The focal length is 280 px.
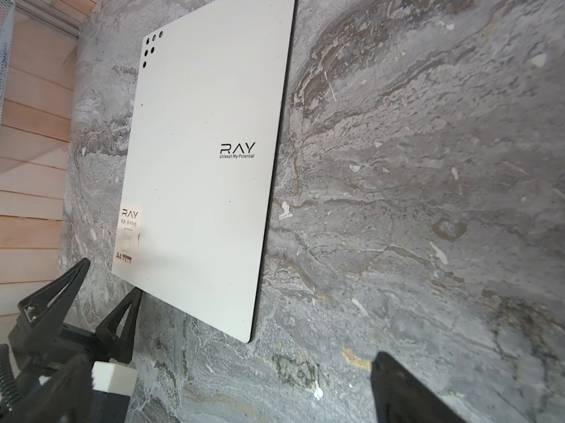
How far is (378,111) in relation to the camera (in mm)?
200

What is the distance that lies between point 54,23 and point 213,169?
0.678m

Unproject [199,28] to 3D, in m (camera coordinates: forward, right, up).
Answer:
(0.319, -0.100, 0.203)

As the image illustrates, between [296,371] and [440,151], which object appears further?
[296,371]

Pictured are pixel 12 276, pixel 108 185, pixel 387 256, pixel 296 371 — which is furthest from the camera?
pixel 12 276

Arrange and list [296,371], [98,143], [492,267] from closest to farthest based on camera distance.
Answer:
1. [492,267]
2. [296,371]
3. [98,143]

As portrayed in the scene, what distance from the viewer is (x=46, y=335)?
22.6 centimetres

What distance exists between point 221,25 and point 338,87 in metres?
0.167

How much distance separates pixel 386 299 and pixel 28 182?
74.2 cm

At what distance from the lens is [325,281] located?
0.687 ft

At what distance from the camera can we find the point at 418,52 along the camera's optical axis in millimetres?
190

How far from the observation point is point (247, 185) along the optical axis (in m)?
0.255

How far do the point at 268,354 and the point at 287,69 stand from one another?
0.221m

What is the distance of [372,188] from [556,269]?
8.7 cm

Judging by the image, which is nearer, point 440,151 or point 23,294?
point 440,151

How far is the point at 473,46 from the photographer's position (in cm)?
17.7

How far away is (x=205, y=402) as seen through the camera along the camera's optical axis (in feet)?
0.858

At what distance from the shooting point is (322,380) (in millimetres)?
205

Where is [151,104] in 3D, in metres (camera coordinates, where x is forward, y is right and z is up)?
(0.364, -0.183, 0.140)

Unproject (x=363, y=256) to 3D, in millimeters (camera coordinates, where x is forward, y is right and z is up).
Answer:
(198, 50, -27)

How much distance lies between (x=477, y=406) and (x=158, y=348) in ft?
0.936

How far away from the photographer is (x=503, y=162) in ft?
0.545

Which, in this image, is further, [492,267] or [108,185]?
[108,185]
